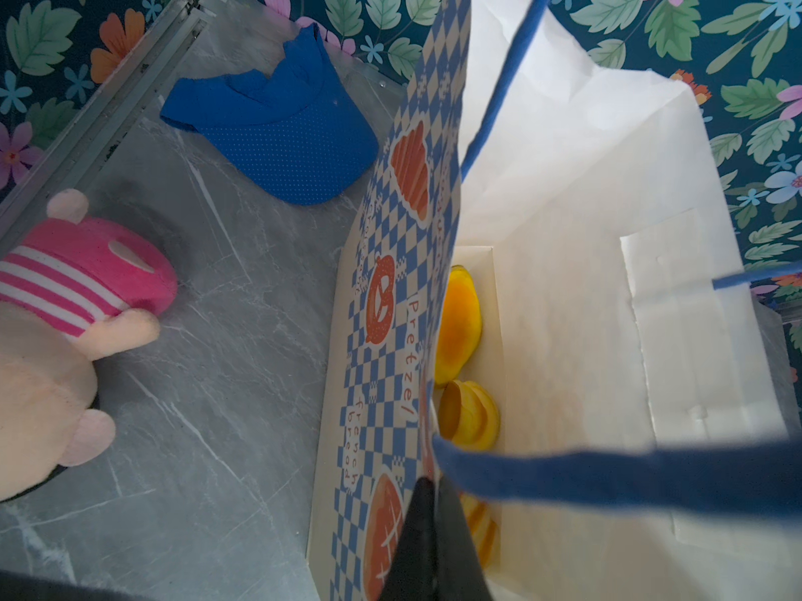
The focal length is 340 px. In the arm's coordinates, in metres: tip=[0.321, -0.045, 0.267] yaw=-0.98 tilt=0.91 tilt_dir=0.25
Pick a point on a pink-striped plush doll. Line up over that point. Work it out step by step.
Pink-striped plush doll: pixel (74, 271)
Spot straight below the gripper: (387, 479)
Error right in the image ≈ -0.182 m
Error up in the image ≈ 0.114 m
Image right, in the arm's axes = (cos(yaw), sin(yaw)) = (cos(-0.98), sin(-0.98)) = (0.557, -0.830)
Image up, in the arm's axes = (-sin(yaw), cos(yaw)) = (0.830, 0.557)
Move = error right × image right + error up × image up = -0.182 × (0.557, -0.830) + 0.114 × (0.830, 0.557) = (-0.007, 0.215) m
Goal = tip + move = (0.321, -0.045) + (-0.007, 0.215) = (0.314, 0.170) m
Distance to move = √((-0.007)² + 0.215²) = 0.215 m
Already lined up (within 0.02 m)? 0.215 ≥ 0.02, so no
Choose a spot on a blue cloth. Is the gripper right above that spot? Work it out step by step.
Blue cloth: pixel (287, 135)
Spot straight below the gripper: (387, 479)
Error right in the image ≈ -0.077 m
Error up in the image ≈ 0.296 m
Image right, in the arm's axes = (cos(yaw), sin(yaw)) = (cos(-0.98), sin(-0.98)) = (0.557, -0.830)
Image up, in the arm's axes = (-sin(yaw), cos(yaw)) = (0.830, 0.557)
Move = error right × image right + error up × image up = -0.077 × (0.557, -0.830) + 0.296 × (0.830, 0.557) = (0.203, 0.229) m
Goal = tip + move = (0.321, -0.045) + (0.203, 0.229) = (0.524, 0.184) m
Distance to move = √(0.203² + 0.229²) = 0.306 m
Lined up (within 0.02 m)? 0.306 ≥ 0.02, so no
